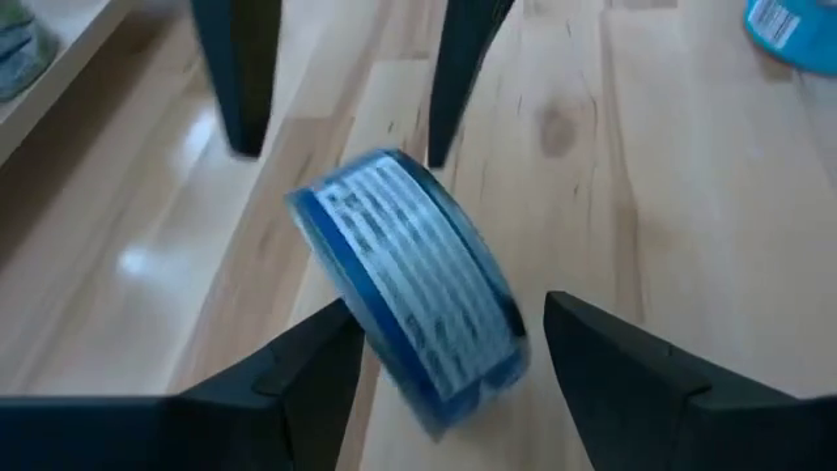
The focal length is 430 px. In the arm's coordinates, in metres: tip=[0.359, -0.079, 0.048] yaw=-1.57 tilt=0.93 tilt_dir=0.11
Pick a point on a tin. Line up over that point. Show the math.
Tin: pixel (407, 295)
Going straight down, the gripper lands at: (460, 313)
Offset right in the image ~ -0.010 m
Offset up in the image ~ -0.005 m (measured parallel to the ground, though from here the point appears above the landing spot)
Image right, in the arm's axes = (cos(yaw), sin(yaw)) = (cos(-1.57), sin(-1.57)) = (0.001, -1.000)
Image up, in the arm's axes = (-sin(yaw), cos(yaw)) = (1.000, 0.001)
Move = offset right * image right + offset up * image up = -0.010 * (0.001, -1.000) + (-0.005) * (1.000, 0.001) = (-0.005, 0.010) m
Goal = tip + move = (0.359, -0.079) + (-0.005, 0.010) = (0.354, -0.069) m
Distance to move = sqrt((-0.005)**2 + 0.010**2) = 0.011 m
Lined up before the move (within 0.02 m)? 0.011 < 0.02, so yes
